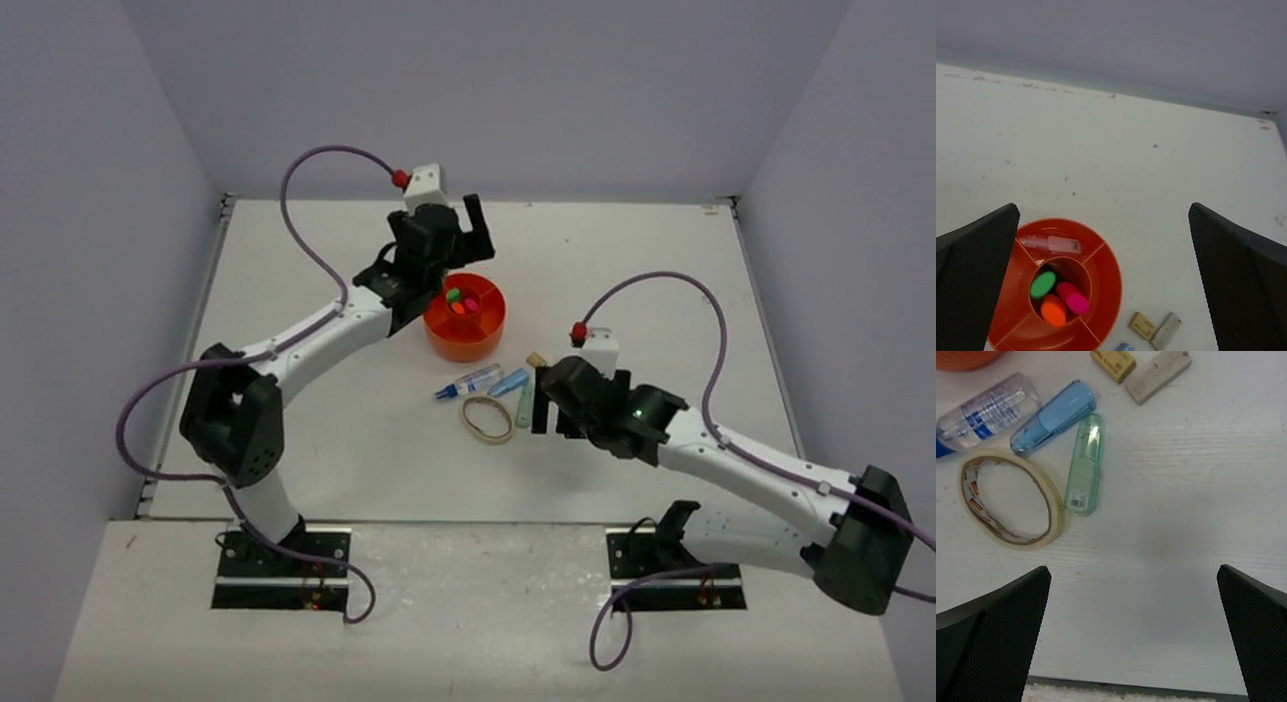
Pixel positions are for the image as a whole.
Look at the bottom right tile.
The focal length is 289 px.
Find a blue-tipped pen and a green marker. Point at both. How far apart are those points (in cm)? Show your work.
Blue-tipped pen: pixel (1054, 417), depth ~ 24.0 cm
Green marker: pixel (1084, 464), depth ~ 24.1 cm
Difference across the image ~ 4.7 cm
Depth difference = 24.1 - 24.0 = 0.1 cm
Total distance = sqrt(difference across the image**2 + depth difference**2) = sqrt(4.7**2 + 0.1**2) = 4.7 cm
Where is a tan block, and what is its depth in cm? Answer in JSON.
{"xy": [1113, 362], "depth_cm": 22.9}
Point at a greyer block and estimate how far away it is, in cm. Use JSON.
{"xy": [1158, 377], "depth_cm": 22.8}
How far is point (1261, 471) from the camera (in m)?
0.24
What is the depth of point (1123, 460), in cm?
25.0
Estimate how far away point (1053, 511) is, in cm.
24.7
